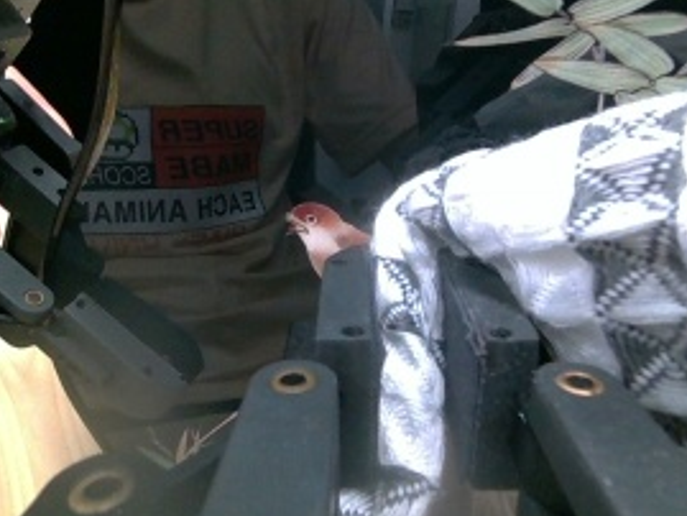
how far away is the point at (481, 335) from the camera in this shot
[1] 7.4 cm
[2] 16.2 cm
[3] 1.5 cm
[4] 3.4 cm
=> 1
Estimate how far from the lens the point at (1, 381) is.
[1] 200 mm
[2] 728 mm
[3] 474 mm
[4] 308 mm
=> 4
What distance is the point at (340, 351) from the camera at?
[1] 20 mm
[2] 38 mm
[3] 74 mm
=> 3
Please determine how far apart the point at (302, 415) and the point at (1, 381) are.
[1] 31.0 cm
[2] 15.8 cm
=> 1
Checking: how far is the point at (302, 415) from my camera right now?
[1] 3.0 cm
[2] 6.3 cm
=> 2
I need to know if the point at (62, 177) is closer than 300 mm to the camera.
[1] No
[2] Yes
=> 2
